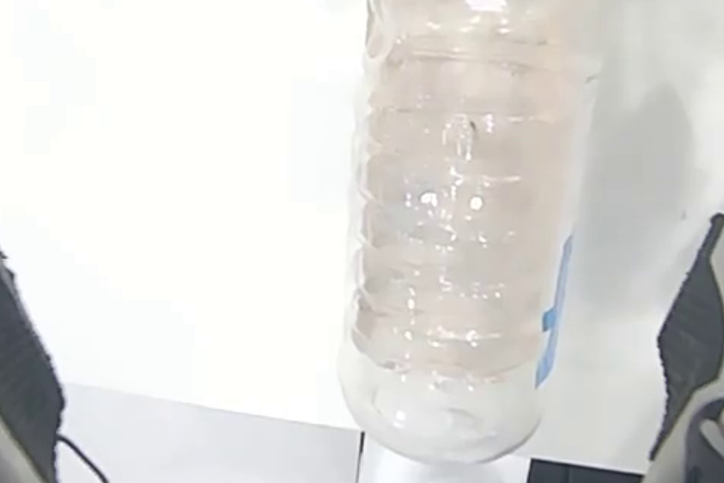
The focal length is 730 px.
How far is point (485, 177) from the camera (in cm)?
18.0
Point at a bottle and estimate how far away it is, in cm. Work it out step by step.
Pixel: (482, 14)
Endpoints: (361, 109), (586, 130)
Span in the image = √((586 − 361)² + (130 − 109)²) = 226 px
Physical span ≈ 5.8 cm
Distance from the camera = focal length × physical span / span in the image = 730 × 5.8 / 226 = 18.7 cm
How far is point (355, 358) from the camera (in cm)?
21.9
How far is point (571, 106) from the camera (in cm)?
18.2
